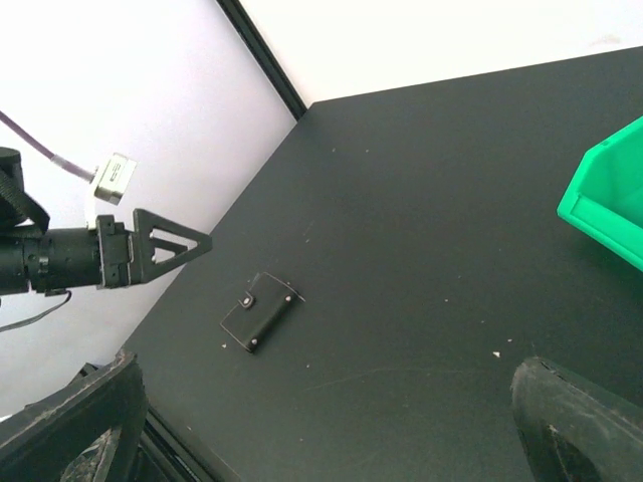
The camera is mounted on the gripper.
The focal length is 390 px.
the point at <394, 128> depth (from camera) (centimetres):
70.1
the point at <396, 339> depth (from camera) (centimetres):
42.9
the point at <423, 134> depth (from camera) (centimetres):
64.5
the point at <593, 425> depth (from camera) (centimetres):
6.6
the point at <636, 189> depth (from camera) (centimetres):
38.9
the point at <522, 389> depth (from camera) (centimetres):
8.9
